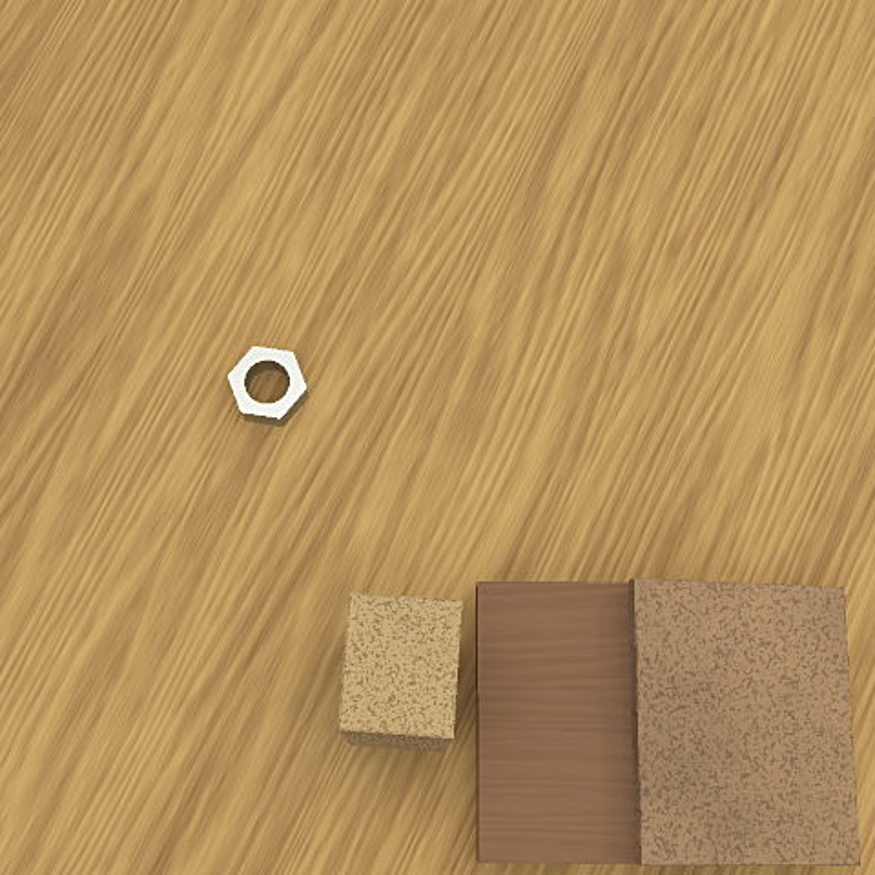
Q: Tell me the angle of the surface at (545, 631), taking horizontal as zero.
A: 0 degrees.
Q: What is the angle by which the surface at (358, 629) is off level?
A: 1 degree.
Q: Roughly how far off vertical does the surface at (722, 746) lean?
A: 77 degrees.
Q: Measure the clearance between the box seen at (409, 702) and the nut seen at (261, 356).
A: 8.2 centimeters.
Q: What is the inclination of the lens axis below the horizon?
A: 76 degrees.
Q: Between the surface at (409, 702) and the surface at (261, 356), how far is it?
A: 17.2 centimeters.
